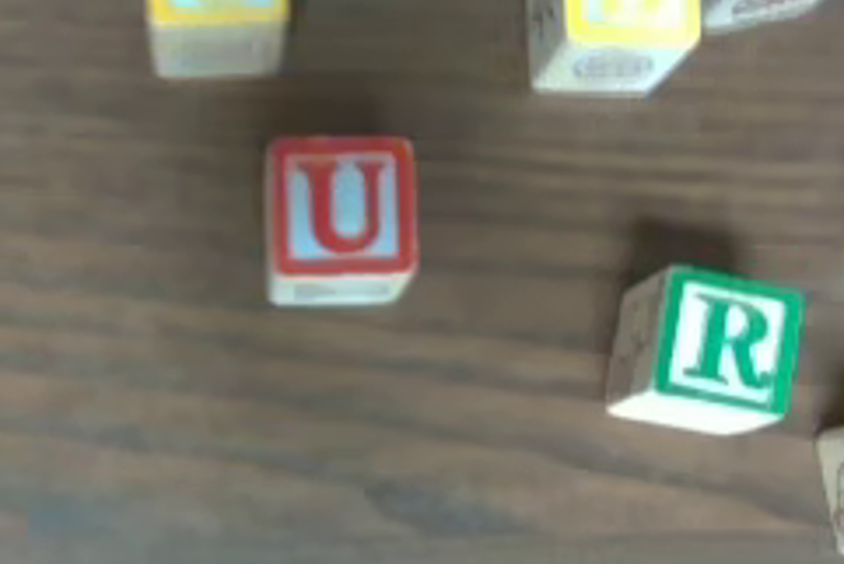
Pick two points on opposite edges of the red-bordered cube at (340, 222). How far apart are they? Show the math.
Physical span ~ 3.1 cm
Opposite edges: (267, 222), (414, 222)
Span in the image = 414 - 267 = 147 px
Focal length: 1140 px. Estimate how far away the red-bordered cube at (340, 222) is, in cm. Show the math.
Depth = focal length * physical span / span in the image = 1140 * 3.1 / 147 = 24.0 cm
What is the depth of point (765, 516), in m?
0.266
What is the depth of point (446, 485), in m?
0.264
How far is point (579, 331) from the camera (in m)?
0.268
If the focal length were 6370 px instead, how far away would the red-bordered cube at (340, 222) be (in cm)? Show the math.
Depth = focal length * physical span / span in the image = 6370 * 3.1 / 147 = 134.3 cm
